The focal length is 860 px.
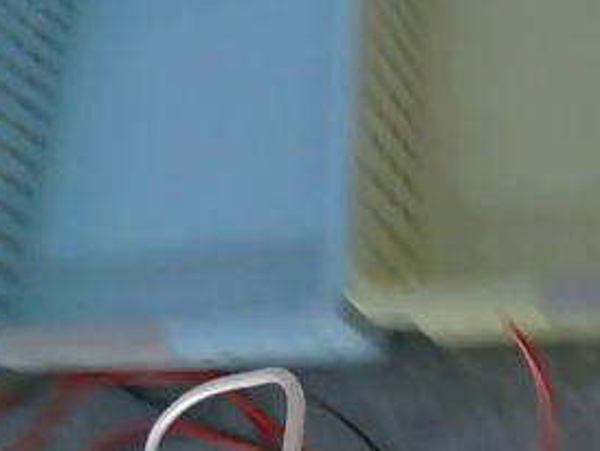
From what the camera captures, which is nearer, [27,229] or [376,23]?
[376,23]

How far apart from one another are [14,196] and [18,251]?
0.091 ft

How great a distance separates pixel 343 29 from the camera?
1.049 ft

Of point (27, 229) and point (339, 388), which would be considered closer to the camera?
point (339, 388)

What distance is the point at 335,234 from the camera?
28.9 cm

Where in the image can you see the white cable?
[293, 443]

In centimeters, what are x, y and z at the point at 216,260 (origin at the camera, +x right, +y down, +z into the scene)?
(-3.9, 1.6, 40.3)

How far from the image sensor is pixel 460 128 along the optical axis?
0.38 metres

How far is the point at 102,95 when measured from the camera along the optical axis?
0.47 meters

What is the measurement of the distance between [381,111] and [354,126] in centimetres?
3.0

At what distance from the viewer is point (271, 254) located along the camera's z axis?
392 mm

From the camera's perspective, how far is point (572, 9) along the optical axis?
1.249 ft

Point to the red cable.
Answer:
(546,430)

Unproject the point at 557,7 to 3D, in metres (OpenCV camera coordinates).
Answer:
(0.116, -0.098, 0.384)

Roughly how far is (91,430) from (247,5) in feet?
0.75

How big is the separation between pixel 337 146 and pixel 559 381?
0.12m

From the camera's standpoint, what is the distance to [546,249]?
13.62 inches

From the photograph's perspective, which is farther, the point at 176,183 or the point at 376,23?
the point at 176,183

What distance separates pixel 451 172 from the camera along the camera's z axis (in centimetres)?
37.5
